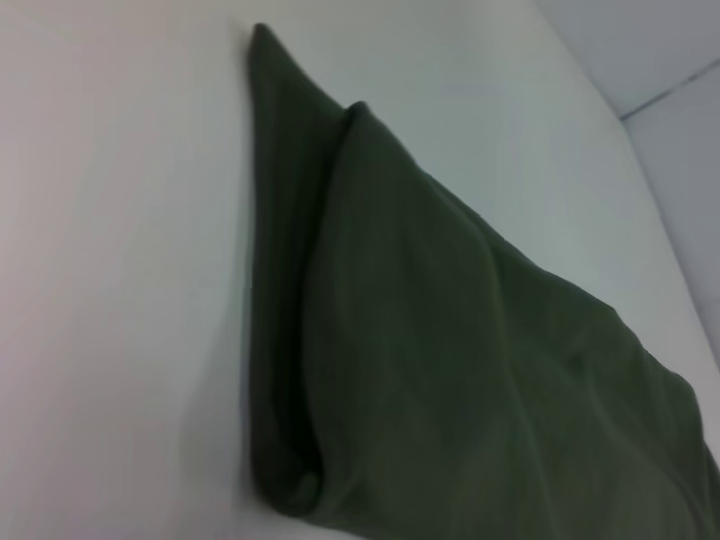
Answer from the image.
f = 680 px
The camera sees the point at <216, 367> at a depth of 21.9 centimeters.
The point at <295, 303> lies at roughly 25.8 centimeters from the camera.
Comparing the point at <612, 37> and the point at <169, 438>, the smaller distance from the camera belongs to the point at <169, 438>.
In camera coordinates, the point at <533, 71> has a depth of 80.0 centimeters.
